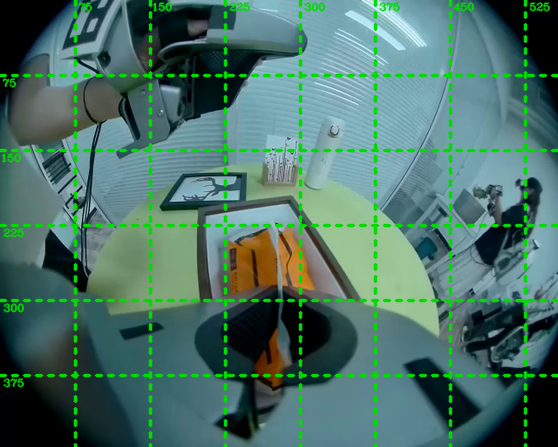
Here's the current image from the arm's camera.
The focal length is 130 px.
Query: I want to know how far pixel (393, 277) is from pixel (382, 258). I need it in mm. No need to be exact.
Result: 48 mm
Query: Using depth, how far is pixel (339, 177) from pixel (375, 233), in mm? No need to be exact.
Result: 436 mm
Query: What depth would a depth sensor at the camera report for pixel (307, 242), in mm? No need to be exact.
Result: 147 mm
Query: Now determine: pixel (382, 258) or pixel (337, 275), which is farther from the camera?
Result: pixel (382, 258)
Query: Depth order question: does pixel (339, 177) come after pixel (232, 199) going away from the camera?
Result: yes
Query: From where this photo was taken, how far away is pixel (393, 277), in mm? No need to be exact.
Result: 212 mm
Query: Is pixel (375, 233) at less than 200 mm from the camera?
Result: no
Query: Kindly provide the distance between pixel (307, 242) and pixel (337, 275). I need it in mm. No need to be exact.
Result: 49 mm
